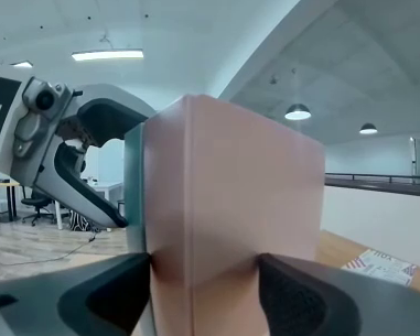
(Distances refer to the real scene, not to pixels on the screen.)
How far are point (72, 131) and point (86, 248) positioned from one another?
8.336 feet

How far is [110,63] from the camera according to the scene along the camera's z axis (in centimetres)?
297.0

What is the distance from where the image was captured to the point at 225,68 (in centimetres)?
217.3

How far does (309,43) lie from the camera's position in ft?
8.314

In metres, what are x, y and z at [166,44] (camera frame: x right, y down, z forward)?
(-0.839, -2.471, 2.813)

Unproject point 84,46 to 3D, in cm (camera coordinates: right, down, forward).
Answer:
(-253.3, -249.4, 243.0)

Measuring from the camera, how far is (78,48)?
7.922 ft

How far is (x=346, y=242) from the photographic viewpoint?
1.714 feet

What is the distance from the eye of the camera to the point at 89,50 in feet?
8.331

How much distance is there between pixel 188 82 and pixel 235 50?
7.214 feet

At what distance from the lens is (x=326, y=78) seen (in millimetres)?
3562

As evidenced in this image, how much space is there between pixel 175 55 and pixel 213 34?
0.926m

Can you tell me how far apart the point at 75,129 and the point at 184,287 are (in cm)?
17.8

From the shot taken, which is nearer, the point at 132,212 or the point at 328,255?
the point at 132,212

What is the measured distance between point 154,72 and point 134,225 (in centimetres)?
418.5

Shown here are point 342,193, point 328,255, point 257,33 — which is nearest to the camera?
point 328,255

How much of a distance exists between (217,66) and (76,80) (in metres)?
3.184

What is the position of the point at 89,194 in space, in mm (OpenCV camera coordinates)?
(-100, 22, 119)

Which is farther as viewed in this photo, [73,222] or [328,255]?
[73,222]

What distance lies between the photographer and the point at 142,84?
134.99 inches

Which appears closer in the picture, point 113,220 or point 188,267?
point 188,267

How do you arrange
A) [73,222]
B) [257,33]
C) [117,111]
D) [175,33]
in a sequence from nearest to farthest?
[117,111], [257,33], [73,222], [175,33]

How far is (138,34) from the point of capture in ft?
8.122
